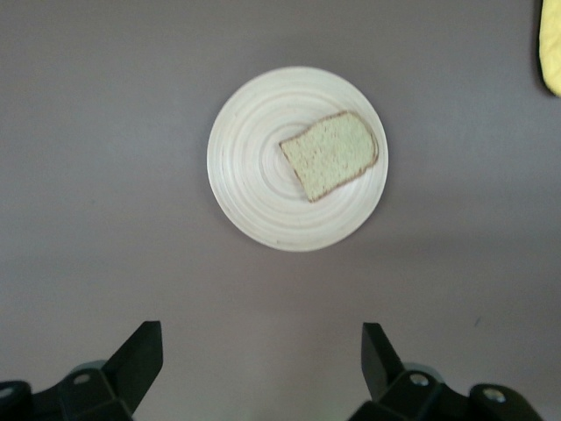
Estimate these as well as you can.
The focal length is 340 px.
Prompt: Where along the depth axis is the surface at x=488, y=279, counting from the camera in centimetres?
Response: 62

Prompt: Check whether the distance from the camera to the surface at x=236, y=269 exceeds 40 centimeters. (yes/no)
Response: yes

Prompt: Distance of the surface at x=375, y=45 from the lens in centimetres?
Response: 57

Prompt: Compute the depth of the surface at x=488, y=253 in camera coordinates. Answer in centimetres.
Response: 61

Prompt: Estimate how far from the lens the surface at x=309, y=40 is. Answer in centimetres.
Response: 58

Prompt: How far is the surface at x=424, y=32 from me, looking through this camera in centimetres?
Response: 56

